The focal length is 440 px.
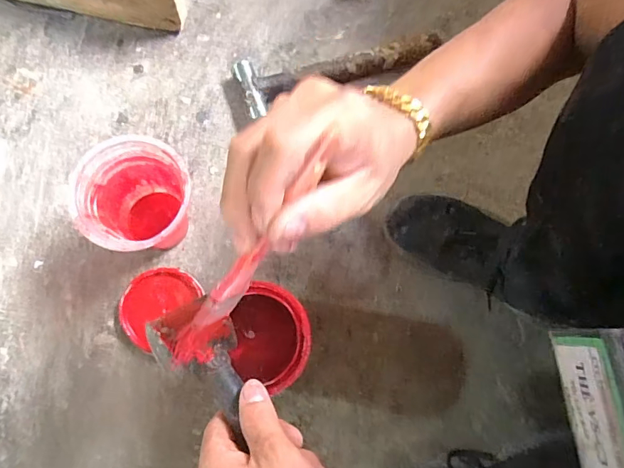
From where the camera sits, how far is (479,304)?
555 millimetres

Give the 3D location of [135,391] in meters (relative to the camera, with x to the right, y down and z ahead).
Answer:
(-0.203, 0.181, 0.496)

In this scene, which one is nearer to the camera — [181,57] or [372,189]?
[372,189]

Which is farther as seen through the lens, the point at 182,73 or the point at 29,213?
the point at 182,73

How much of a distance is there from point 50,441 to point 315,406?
302 mm

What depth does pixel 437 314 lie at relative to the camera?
1.821 feet

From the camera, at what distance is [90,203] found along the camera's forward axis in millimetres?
429

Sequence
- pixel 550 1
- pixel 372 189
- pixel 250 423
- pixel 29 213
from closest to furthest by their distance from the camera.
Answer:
pixel 372 189 < pixel 250 423 < pixel 550 1 < pixel 29 213

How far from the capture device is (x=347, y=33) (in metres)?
0.636

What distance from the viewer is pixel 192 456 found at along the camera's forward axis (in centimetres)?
49.1

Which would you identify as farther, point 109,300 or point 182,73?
point 182,73

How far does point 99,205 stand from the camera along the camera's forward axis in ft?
1.504

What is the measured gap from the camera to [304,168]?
18.9cm

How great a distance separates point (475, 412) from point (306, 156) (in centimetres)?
46.6

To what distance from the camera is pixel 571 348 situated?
311 millimetres

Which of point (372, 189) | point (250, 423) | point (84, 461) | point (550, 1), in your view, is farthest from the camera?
point (84, 461)

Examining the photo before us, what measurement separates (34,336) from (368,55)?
0.546 metres

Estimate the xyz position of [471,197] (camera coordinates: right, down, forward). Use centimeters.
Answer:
(20.8, -4.8, 59.8)

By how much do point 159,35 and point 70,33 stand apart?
0.122 m

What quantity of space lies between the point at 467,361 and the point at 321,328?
0.590 feet

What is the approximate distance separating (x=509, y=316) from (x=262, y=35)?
1.616 feet

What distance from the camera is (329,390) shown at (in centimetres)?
52.4

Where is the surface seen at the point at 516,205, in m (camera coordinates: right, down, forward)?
(0.263, -0.037, 0.595)
